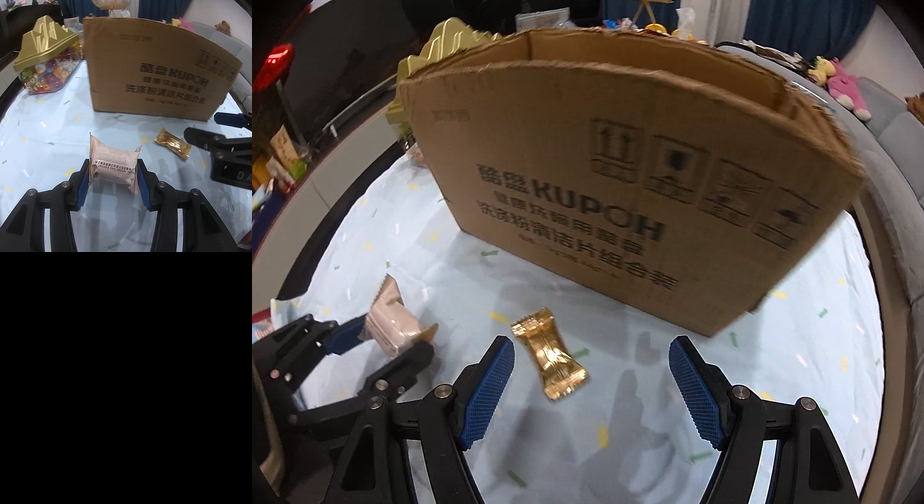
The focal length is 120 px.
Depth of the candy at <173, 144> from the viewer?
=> 16.7 cm.
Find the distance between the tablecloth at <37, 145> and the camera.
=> 15.2 cm.
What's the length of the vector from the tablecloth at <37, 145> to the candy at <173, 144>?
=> 21.4 cm.
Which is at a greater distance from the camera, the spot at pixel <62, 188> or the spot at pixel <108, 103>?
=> The spot at pixel <108, 103>.
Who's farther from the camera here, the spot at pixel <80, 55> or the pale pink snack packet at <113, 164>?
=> The spot at pixel <80, 55>.
